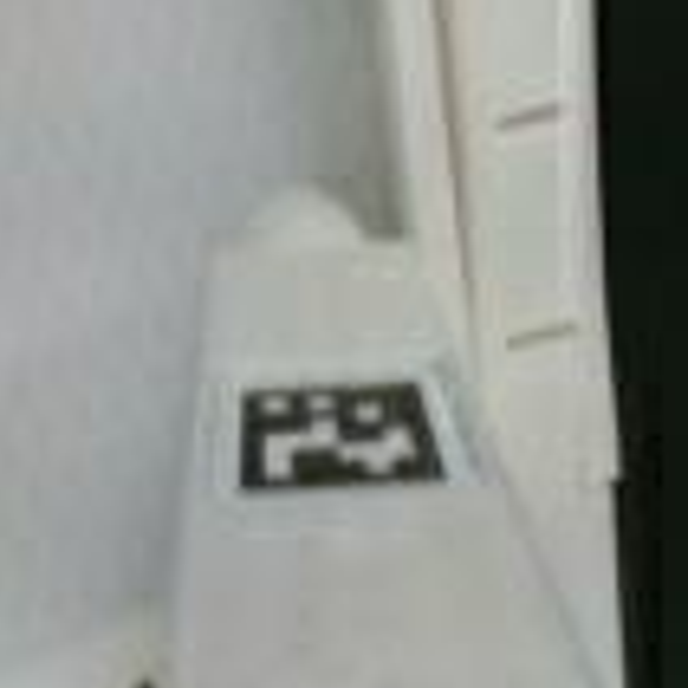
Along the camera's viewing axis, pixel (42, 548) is 18.9 cm out.
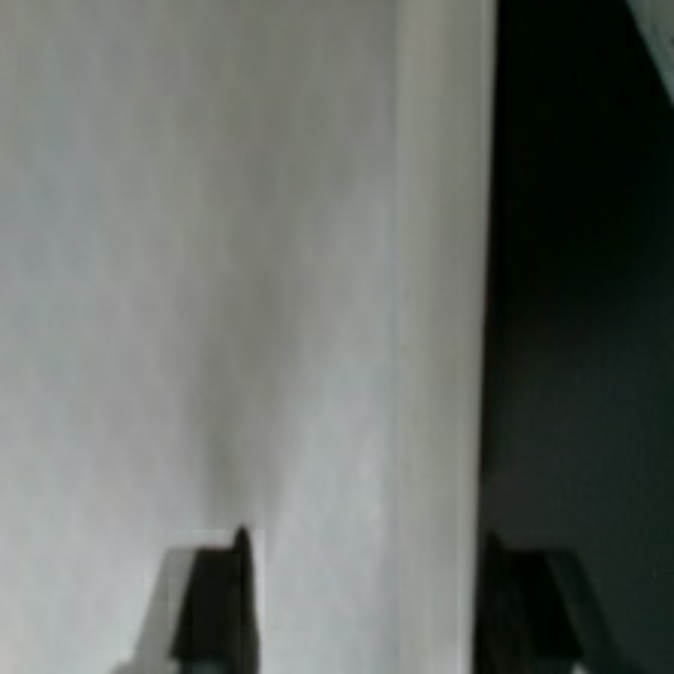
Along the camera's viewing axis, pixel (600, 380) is 10.3 cm out.
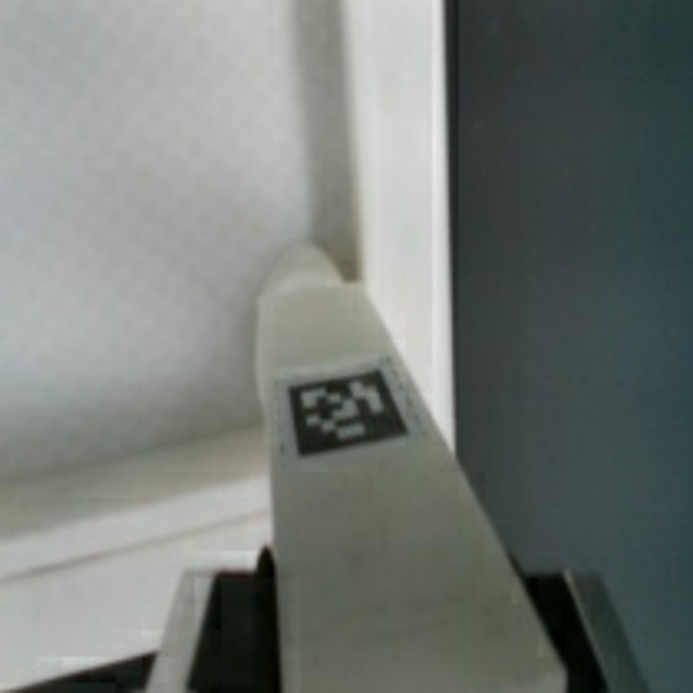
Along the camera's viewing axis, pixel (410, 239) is 16.2 cm out.
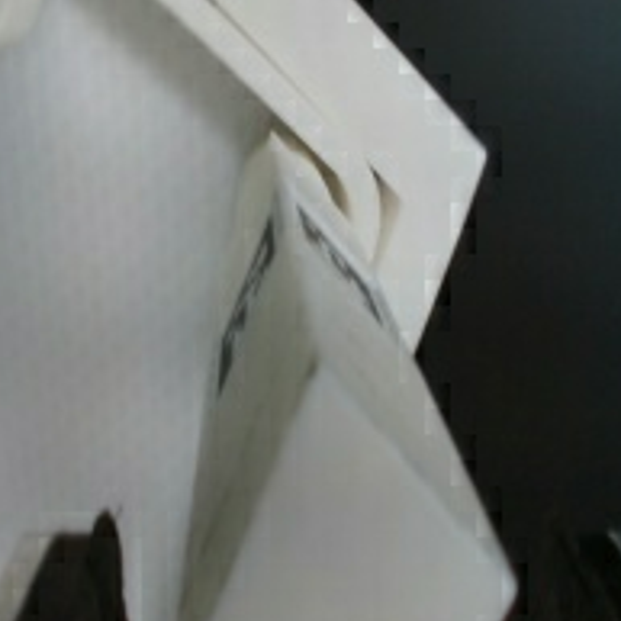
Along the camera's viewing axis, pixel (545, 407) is 21.5 cm out.
